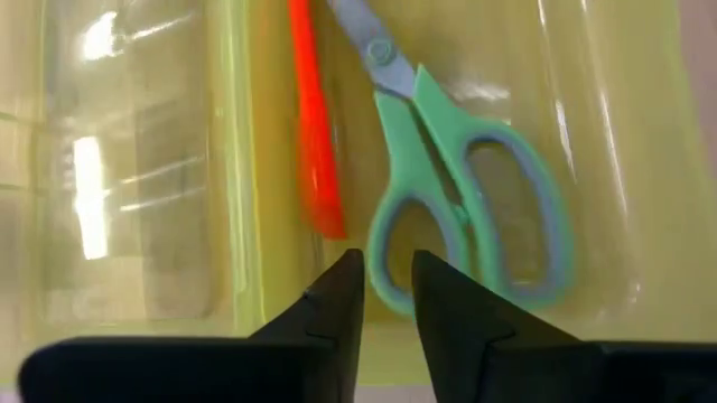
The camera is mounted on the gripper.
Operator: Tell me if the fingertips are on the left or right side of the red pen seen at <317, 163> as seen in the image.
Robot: right
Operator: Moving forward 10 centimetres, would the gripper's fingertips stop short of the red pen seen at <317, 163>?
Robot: Nope
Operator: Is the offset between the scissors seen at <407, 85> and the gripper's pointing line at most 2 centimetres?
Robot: Nope
